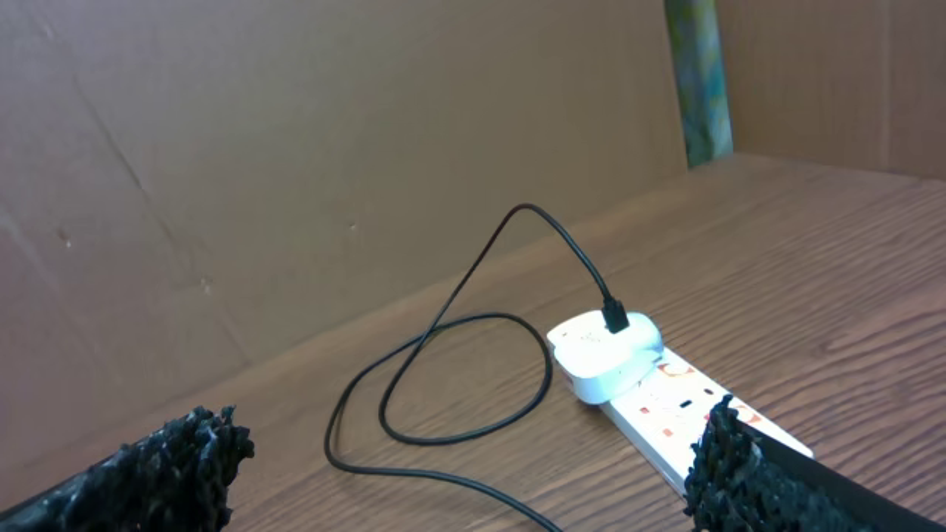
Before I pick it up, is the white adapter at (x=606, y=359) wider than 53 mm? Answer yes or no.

Yes

